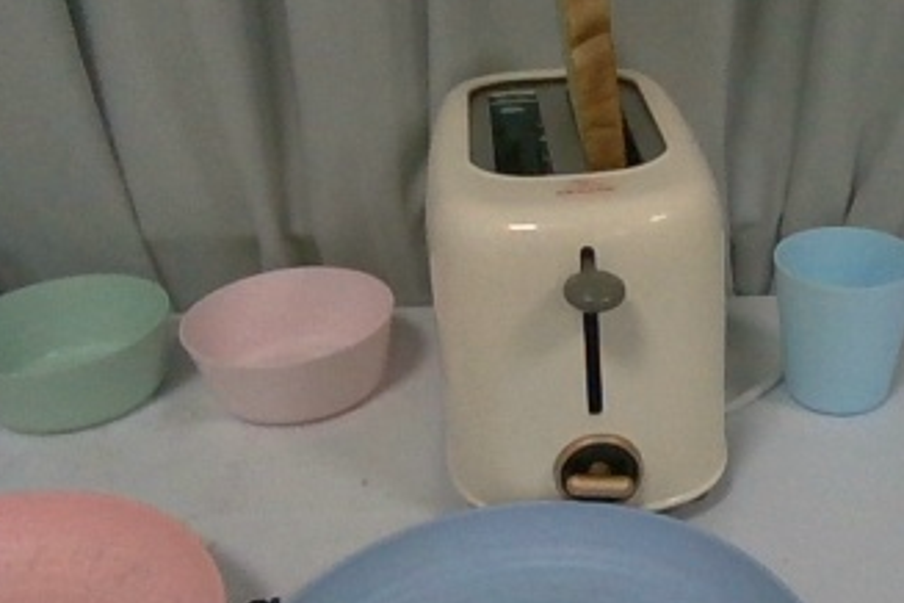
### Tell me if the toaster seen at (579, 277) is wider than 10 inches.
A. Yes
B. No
B. No

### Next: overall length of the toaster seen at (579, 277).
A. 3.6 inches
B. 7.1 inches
B. 7.1 inches

